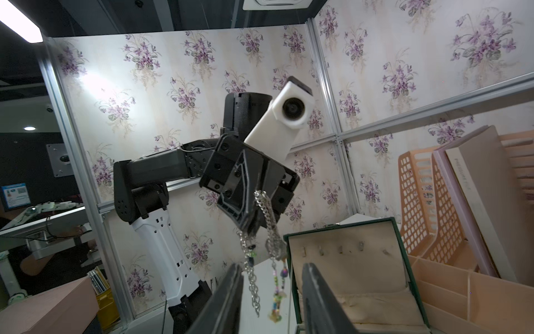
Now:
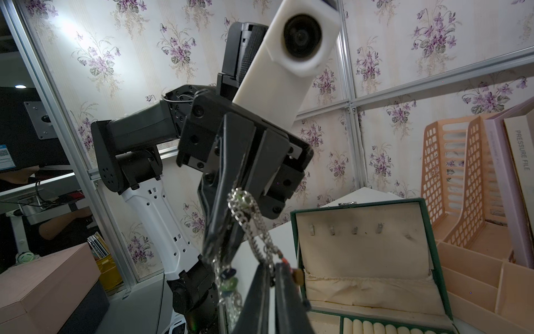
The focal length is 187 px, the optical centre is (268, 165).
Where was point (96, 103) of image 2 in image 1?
[110, 143]
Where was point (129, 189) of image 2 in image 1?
[140, 218]
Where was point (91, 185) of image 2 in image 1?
[99, 218]
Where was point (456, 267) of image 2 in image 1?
[435, 282]
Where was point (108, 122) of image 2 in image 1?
[128, 162]
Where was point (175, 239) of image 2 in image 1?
[178, 264]
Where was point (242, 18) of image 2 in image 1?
[239, 70]
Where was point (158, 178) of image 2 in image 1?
[164, 208]
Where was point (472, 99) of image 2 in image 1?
[436, 132]
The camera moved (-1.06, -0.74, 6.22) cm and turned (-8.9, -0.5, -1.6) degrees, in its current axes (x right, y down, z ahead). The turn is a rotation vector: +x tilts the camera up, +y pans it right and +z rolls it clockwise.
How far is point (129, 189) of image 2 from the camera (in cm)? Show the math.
Match in image 1: (140, 218)
Lens distortion: small
With the camera's turn undone = (140, 218) rotated by (8.9, 0.5, 1.6) degrees = (145, 184)
Shift in x = 145 − 129 = 16 px
Pixels from centre = 145 − 268 = -123 px
Depth = (focal length × move right − pixels from centre × move ahead) ÷ shift = (187 × (-1.06) − (-123) × 6.22) ÷ 16 = (-198.22 − (-765.06)) ÷ 16 = 566.84 ÷ 16 = 35.4 cm
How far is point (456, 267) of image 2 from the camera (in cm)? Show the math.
Match in image 1: (435, 282)
Lens distortion: small, but non-square pixels can throw off triangulation
Estimated depth ≈ 34.3 cm
